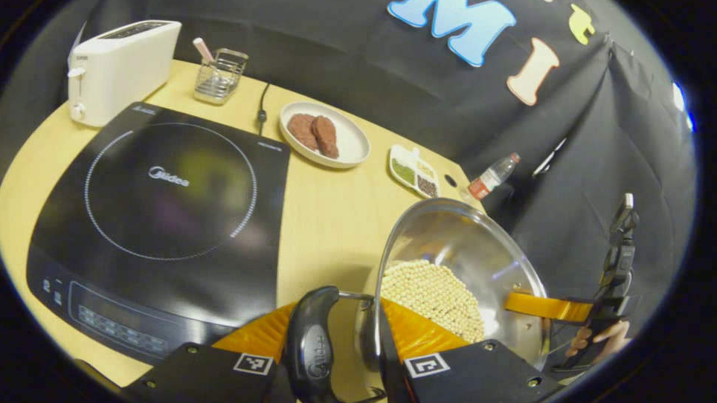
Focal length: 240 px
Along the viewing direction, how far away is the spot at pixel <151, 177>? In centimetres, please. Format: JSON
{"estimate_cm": 18.2}

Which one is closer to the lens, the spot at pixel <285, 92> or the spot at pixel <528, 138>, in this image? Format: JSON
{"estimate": "spot at pixel <285, 92>"}

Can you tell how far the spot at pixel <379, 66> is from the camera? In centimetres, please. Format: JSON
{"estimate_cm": 56.4}

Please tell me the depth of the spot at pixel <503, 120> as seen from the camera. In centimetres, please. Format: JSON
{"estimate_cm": 74.1}

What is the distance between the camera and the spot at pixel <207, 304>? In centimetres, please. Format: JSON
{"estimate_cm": 15.2}

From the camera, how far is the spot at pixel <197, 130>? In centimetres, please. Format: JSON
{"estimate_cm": 25.4}

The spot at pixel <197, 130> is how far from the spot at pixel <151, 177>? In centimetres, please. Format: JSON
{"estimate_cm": 10.8}

